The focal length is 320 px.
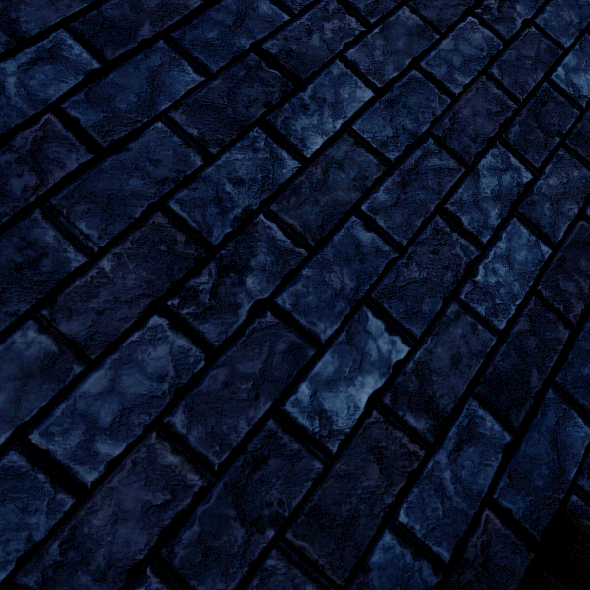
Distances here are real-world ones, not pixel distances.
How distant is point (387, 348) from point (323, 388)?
0.20 m

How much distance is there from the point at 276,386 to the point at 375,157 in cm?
72

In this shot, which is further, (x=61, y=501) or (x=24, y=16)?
(x=24, y=16)

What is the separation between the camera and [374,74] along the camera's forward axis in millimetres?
1007

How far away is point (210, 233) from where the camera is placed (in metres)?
0.82

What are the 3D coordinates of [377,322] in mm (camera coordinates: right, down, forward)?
(223, 72, 850)

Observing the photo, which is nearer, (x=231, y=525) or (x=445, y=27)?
(x=231, y=525)

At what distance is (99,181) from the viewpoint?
0.80 m

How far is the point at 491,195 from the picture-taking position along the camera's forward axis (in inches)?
39.0

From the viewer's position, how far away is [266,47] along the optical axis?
37.8 inches

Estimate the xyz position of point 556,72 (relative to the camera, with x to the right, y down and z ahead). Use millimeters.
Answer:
(983, -835, 1145)

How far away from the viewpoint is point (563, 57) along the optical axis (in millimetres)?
1166

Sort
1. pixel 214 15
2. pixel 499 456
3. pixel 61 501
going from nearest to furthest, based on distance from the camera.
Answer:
pixel 61 501 → pixel 499 456 → pixel 214 15

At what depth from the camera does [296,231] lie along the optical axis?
33.9 inches

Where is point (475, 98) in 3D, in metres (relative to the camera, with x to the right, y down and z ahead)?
(0.62, -0.68, 1.06)

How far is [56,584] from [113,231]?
0.74 m

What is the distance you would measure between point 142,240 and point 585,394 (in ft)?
4.26

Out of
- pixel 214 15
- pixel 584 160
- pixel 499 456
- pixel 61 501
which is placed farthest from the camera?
pixel 584 160

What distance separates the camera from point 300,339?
2.65 ft

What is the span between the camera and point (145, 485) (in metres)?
0.70

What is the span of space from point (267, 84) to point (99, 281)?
731mm

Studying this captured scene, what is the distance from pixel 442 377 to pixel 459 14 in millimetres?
1298
